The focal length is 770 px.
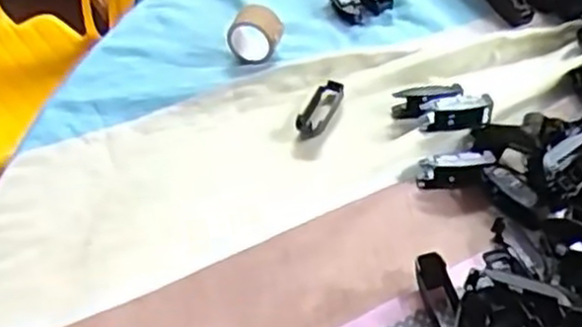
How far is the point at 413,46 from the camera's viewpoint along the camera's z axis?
1.906 ft

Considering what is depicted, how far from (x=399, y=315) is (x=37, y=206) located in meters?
0.227

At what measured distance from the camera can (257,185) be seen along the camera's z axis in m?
0.495

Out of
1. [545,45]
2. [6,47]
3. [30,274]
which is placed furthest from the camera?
[6,47]

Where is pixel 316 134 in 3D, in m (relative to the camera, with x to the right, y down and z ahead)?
(0.018, -0.018, 0.517)

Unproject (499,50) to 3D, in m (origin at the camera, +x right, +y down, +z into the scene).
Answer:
(0.159, -0.086, 0.578)

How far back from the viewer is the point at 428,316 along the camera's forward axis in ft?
1.315

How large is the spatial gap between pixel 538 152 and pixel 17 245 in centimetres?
30.7

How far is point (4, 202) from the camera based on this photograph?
0.484 metres

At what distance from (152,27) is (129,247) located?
0.737 ft

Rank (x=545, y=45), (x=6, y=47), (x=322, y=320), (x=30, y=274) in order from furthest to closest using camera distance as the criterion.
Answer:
(x=6, y=47)
(x=545, y=45)
(x=30, y=274)
(x=322, y=320)

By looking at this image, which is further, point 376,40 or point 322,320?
point 376,40

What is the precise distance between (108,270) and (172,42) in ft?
0.710

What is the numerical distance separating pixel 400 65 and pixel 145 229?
0.218 metres

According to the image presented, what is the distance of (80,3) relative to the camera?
2279mm

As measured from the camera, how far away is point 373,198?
0.465 meters

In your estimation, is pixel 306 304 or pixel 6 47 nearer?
pixel 306 304

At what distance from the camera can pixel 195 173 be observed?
19.81 inches

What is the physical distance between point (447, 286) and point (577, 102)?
0.208 metres

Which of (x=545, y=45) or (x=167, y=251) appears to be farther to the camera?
(x=545, y=45)

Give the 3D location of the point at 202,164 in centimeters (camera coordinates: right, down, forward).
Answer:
(-5.4, 0.2, 50.8)

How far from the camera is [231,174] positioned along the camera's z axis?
50.1 cm

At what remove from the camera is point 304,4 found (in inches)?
25.64
